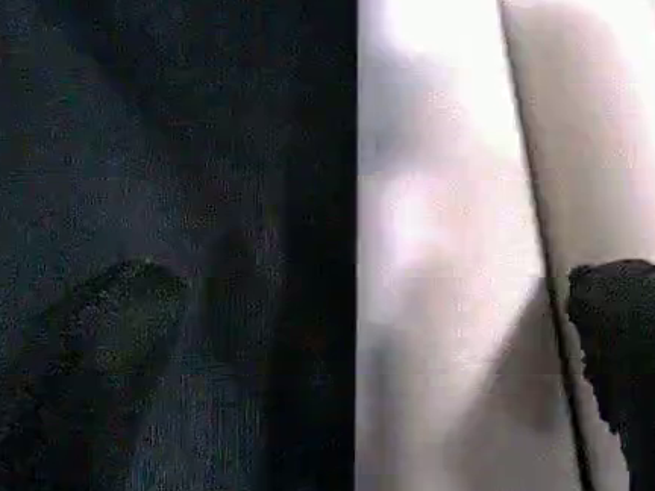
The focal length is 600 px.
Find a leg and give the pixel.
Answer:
(448, 246)

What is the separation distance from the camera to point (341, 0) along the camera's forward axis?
217 millimetres

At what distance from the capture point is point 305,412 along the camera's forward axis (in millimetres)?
158

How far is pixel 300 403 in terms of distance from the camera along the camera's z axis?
15.9 centimetres

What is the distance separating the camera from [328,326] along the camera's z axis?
6.63 inches
